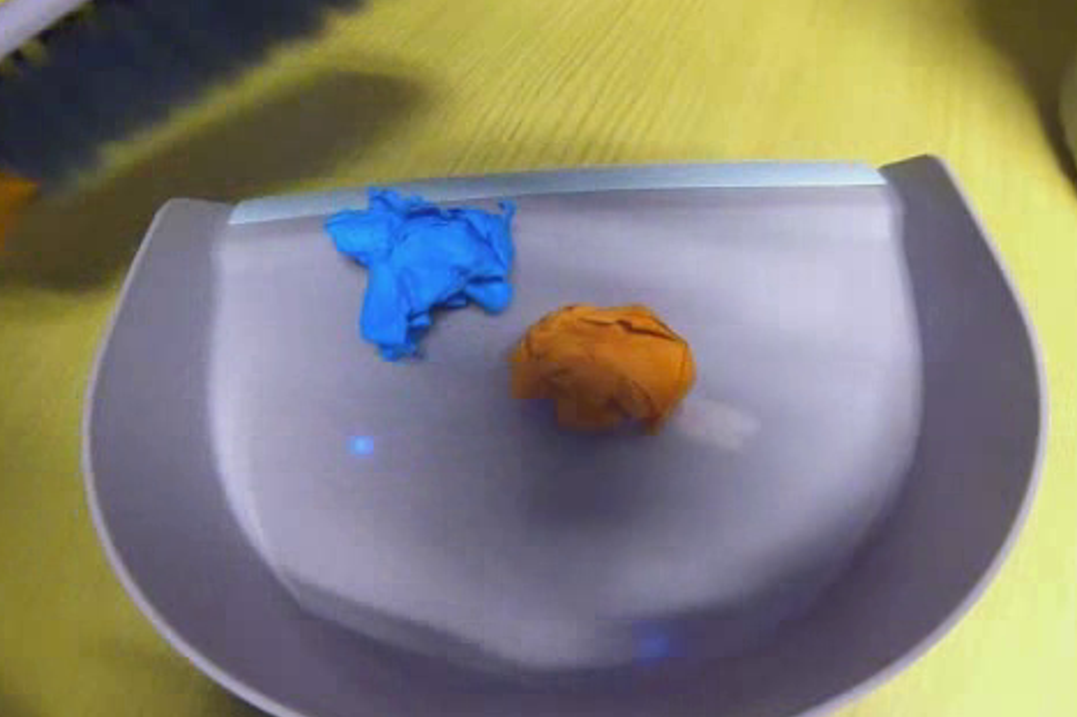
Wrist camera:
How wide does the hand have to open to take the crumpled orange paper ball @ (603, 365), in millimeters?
38
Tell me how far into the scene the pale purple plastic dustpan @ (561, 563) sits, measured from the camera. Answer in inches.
5.7
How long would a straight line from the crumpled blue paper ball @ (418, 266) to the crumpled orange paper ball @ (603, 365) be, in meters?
0.052
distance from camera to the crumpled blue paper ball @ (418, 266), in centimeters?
16.4
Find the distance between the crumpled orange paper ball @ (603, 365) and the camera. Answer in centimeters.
14.8
